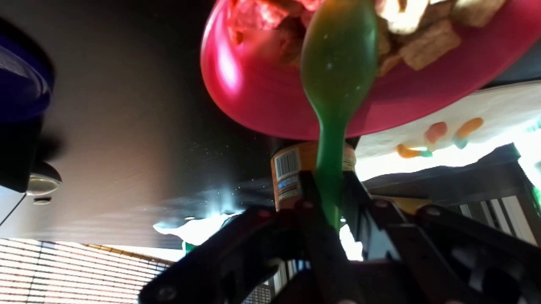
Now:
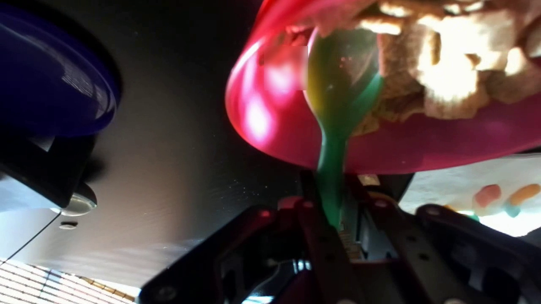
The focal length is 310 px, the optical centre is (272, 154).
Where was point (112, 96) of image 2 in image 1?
[43, 80]
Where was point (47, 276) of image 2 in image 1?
[41, 244]
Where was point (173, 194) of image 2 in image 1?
[138, 162]
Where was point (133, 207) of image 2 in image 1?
[102, 177]
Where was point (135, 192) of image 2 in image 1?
[100, 164]
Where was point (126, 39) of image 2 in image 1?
[40, 18]
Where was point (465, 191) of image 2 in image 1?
[415, 131]
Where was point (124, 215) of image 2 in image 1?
[95, 186]
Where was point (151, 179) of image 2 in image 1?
[111, 151]
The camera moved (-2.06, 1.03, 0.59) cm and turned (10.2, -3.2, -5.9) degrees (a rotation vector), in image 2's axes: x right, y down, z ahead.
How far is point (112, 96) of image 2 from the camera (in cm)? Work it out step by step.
In image 1: (43, 80)
Lens distortion: small
Corrected for the turn = (43, 80) rotated by (-10.2, 3.2, 5.9) degrees = (81, 118)
Parallax in x = 81 - 112 = -31 px
Pixels from centre = 81 - 272 = -191 px
Depth = (focal length * move right - pixels from centre * move ahead) / parallax = (310 * (-2.06) - (-191) * 0.59) / (-31) = (-638.6 - (-112.69)) / (-31) = -525.91 / (-31) = 17.0 cm
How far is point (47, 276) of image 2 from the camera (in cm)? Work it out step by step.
In image 1: (41, 244)
Lens distortion: small
Corrected for the turn = (41, 244) rotated by (-10.2, 3.2, 5.9) degrees = (43, 278)
Parallax in x = 43 - 47 = -4 px, too small to triangulate
Depth by eye ≈ 106.8 cm
